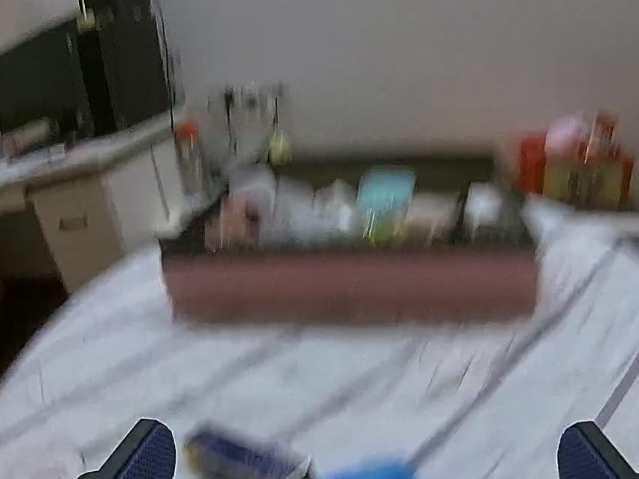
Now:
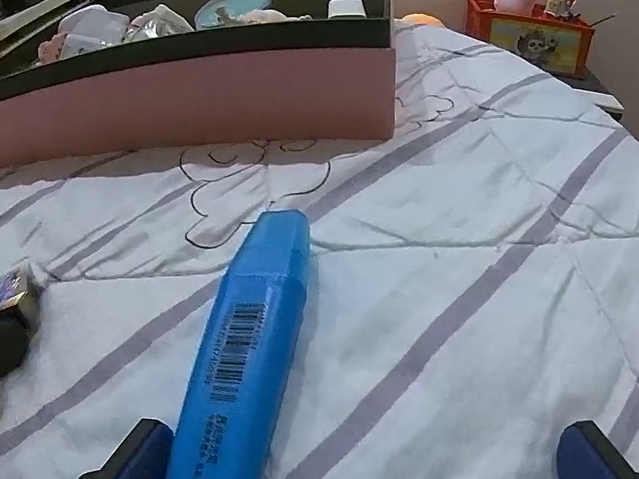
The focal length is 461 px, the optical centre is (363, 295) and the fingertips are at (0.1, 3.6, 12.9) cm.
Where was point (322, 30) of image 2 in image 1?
[496, 247]
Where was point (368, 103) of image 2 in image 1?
[519, 294]
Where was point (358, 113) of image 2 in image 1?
[511, 300]
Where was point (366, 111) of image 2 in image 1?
[517, 299]
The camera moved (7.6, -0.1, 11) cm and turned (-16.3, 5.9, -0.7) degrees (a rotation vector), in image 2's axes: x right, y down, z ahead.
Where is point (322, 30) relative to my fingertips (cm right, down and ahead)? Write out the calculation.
In image 1: (496, 247)
Lens distortion: too large to triangulate
Depth by eye ≈ 16.8 cm
Right of the camera ≈ -1.7 cm
Down from the camera ≈ -11.0 cm
Offset = (right, down, depth) − fingertips = (-1.7, -11.0, 16.8) − (0.1, 3.6, 12.9) = (-1.8, -14.6, 3.9) cm
Between the fingers? no
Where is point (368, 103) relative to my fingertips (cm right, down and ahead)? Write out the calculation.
In image 1: (519, 294)
Lens distortion: too large to triangulate
Depth by eye ≈ 19.1 cm
Right of the camera ≈ 0.2 cm
Down from the camera ≈ -8.5 cm
Offset = (right, down, depth) − fingertips = (0.2, -8.5, 19.1) − (0.1, 3.6, 12.9) = (0.1, -12.1, 6.2) cm
Between the fingers? no
